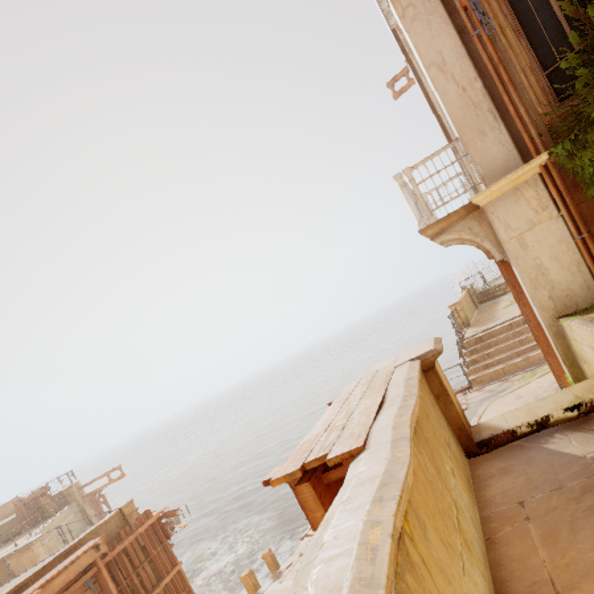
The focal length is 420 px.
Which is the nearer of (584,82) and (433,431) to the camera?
(433,431)

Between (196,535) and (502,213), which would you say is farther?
(196,535)

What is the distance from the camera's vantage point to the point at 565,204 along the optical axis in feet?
21.4

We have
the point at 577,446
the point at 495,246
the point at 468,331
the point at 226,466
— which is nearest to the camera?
the point at 577,446

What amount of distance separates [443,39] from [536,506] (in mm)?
7265

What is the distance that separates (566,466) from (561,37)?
671 cm

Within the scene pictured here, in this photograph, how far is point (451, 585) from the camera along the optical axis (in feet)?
5.20

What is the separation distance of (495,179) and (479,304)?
1796cm

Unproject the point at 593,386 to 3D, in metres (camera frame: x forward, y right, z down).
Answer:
(3.79, 2.85, 0.87)

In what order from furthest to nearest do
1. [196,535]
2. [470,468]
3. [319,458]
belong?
[196,535] > [470,468] > [319,458]

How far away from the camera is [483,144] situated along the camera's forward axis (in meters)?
7.13

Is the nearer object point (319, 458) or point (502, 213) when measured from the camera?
point (319, 458)

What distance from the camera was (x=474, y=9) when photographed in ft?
21.9

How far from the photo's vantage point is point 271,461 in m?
50.5

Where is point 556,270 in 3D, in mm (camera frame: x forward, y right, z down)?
(6678, 4264, -407)

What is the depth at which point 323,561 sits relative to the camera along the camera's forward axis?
123 centimetres

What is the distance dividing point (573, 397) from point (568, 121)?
4724 millimetres

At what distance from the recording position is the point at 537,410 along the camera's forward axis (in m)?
3.91

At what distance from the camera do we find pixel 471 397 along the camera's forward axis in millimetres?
12403

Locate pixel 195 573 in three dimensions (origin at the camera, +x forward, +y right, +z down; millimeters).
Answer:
(27497, -6771, 18697)

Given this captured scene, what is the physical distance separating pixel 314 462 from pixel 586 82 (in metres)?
7.39

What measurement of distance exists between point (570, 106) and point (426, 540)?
7069 mm

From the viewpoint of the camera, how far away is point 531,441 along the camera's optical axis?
364cm
